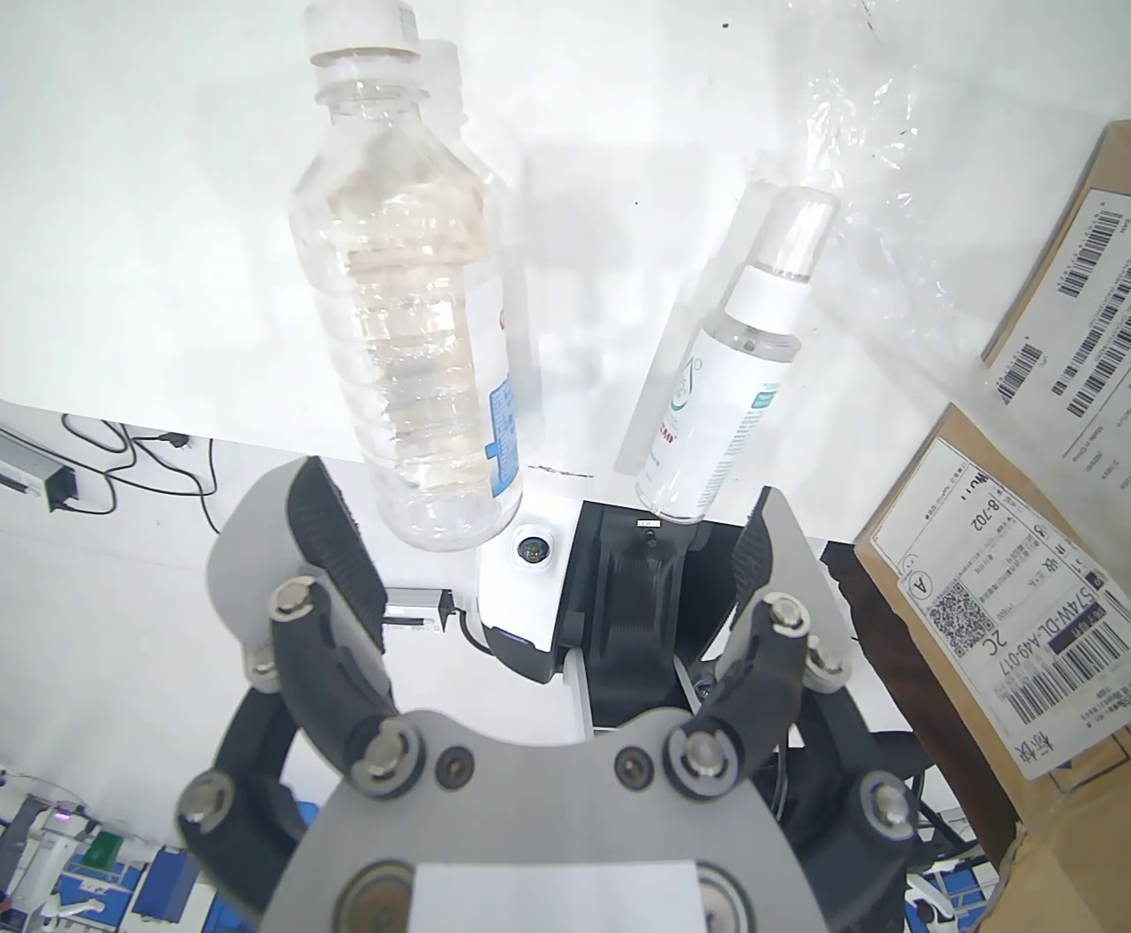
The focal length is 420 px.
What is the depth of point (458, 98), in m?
0.140
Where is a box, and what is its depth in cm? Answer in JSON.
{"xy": [1003, 656], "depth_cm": 16.5}
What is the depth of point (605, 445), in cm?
22.8
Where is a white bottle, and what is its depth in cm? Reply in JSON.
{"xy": [732, 370], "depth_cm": 16.2}
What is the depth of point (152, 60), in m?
0.129
